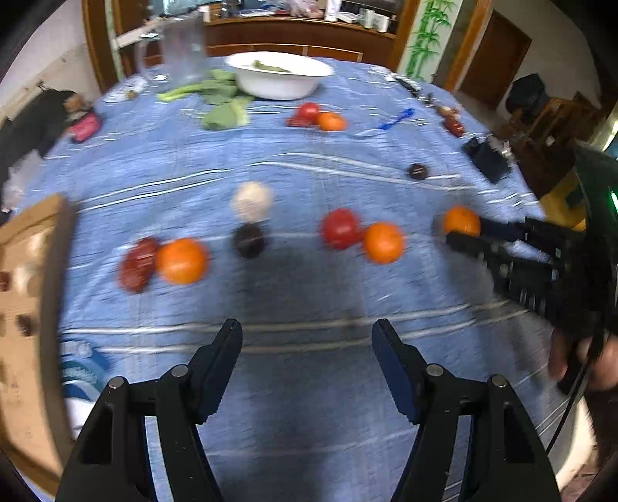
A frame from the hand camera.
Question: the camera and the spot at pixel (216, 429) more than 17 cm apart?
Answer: Nope

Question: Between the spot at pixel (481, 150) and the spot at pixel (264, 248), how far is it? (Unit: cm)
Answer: My estimate is 33.2 cm.

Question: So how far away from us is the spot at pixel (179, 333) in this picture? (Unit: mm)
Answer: It's roughly 139 mm from the lens.

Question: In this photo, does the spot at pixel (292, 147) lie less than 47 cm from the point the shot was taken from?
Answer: Yep

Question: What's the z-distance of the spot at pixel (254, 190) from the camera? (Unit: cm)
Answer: Around 16.7 cm.

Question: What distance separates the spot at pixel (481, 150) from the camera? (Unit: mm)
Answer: About 251 mm.

